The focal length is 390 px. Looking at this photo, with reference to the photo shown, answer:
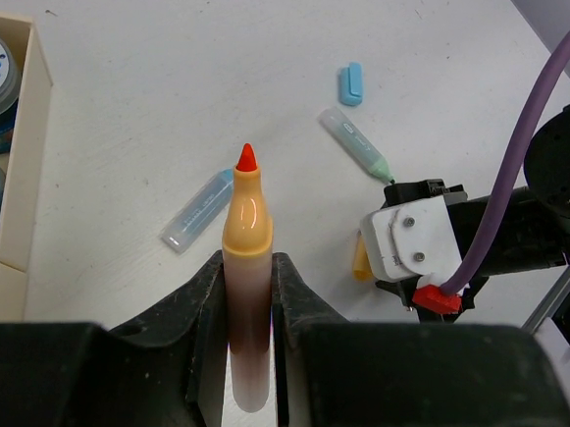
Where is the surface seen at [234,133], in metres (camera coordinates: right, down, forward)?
(-0.049, -0.078, 0.371)

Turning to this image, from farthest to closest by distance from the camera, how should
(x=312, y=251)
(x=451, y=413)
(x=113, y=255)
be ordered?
(x=312, y=251), (x=113, y=255), (x=451, y=413)

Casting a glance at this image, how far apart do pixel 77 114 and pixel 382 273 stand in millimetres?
281

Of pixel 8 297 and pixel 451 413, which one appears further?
pixel 8 297

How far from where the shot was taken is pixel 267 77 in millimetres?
401

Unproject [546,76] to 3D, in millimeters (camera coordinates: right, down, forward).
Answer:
(133, -70, 201)

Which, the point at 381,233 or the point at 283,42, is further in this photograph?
the point at 283,42

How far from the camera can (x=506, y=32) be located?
0.568 m

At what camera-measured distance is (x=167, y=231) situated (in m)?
0.321

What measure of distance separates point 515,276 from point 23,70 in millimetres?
523

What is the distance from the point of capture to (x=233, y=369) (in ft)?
0.440

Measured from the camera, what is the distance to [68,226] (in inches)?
11.74

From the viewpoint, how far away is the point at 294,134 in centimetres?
39.5

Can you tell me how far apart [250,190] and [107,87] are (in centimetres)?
30.0

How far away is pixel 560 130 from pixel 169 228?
0.270 metres

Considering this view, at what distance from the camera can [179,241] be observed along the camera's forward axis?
0.322 m

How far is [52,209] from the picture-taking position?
0.297 m

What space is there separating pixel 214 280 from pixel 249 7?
0.390 meters

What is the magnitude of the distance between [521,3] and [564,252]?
566mm

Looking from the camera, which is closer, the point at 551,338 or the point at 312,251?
the point at 312,251

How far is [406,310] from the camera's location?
1.280ft

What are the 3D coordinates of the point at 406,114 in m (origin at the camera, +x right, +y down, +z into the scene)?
(0.142, -0.116, 0.457)

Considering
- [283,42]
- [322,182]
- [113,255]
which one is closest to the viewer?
[113,255]
